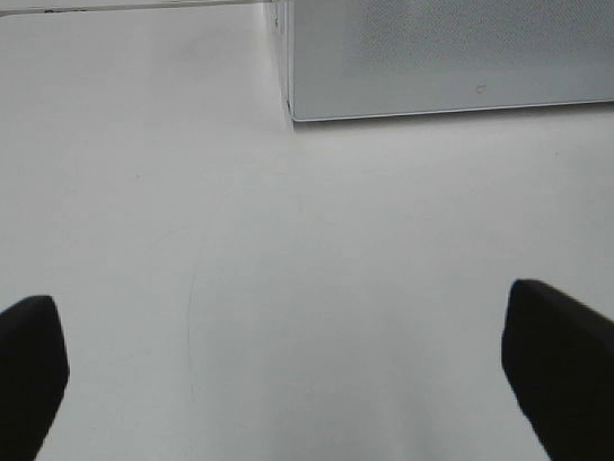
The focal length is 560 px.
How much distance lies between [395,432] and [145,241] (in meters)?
0.235

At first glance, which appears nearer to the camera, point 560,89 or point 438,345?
point 438,345

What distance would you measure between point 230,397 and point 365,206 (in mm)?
192

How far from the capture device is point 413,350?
1.252ft

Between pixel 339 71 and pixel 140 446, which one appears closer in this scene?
pixel 140 446

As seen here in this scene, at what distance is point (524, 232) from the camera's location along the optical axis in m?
0.446

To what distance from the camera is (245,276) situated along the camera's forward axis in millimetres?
420

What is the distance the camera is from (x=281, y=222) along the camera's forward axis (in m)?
0.455

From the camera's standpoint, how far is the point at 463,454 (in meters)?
0.339

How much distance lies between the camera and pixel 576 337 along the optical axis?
0.326 feet

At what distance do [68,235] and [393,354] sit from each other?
0.269m

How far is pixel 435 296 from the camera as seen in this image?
0.409 metres

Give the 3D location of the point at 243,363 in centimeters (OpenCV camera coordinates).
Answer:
(-4.3, 8.9, 37.4)

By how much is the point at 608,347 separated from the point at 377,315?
0.309 metres

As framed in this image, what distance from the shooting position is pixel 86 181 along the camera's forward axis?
483 mm

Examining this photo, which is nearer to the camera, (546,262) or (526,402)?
(526,402)

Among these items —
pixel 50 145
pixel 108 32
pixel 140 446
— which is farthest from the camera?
pixel 108 32

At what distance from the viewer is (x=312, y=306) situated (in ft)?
1.322

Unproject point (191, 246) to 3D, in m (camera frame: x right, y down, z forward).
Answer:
(-0.092, 0.013, 0.438)

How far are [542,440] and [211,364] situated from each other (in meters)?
0.285

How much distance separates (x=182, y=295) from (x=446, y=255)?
0.658 feet

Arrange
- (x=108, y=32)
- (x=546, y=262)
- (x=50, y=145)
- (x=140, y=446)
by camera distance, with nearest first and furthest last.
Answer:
(x=140, y=446) < (x=546, y=262) < (x=50, y=145) < (x=108, y=32)

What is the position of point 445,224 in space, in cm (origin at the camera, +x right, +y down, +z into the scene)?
(11.1, -0.5, 45.2)
